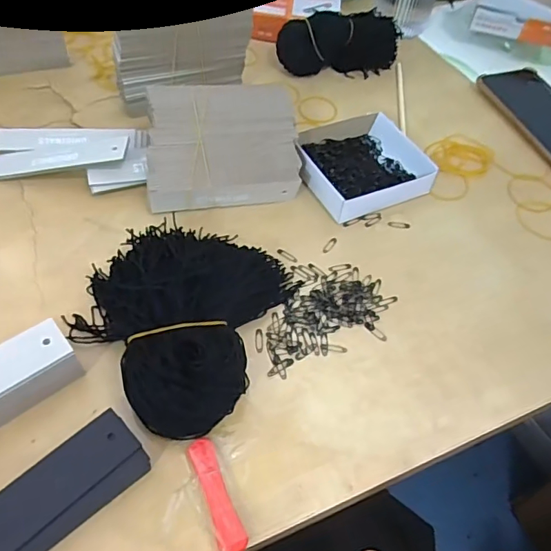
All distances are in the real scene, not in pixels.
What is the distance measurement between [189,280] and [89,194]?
0.522ft

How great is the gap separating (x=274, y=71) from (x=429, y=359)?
1.303ft

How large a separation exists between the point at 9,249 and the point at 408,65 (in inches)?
19.69

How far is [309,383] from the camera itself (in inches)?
13.02

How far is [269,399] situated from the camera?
1.056ft

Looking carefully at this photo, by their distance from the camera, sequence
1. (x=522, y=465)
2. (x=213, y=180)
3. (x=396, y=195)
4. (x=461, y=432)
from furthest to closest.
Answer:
1. (x=522, y=465)
2. (x=396, y=195)
3. (x=213, y=180)
4. (x=461, y=432)

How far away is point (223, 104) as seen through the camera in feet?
1.42

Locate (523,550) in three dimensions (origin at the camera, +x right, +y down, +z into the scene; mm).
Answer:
(497, 553, 985)

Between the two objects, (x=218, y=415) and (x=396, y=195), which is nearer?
(x=218, y=415)

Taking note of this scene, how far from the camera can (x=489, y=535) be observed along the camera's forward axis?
0.99 m

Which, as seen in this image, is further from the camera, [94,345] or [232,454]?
[94,345]

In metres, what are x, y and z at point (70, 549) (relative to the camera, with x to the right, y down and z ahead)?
(-0.111, 0.148, 0.258)

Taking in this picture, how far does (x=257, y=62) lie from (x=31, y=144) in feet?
0.94

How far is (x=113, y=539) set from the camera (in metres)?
0.26

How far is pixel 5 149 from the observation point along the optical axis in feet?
1.44

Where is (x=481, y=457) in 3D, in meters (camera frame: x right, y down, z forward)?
(0.442, 0.391, 1.051)

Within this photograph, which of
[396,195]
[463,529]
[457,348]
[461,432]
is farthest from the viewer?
[463,529]

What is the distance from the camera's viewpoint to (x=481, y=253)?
428 millimetres

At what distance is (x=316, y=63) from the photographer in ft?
1.88

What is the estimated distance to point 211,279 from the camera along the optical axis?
1.101 ft

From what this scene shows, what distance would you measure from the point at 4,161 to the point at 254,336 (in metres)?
0.28

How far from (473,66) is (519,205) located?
239 millimetres

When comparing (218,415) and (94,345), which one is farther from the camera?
(94,345)
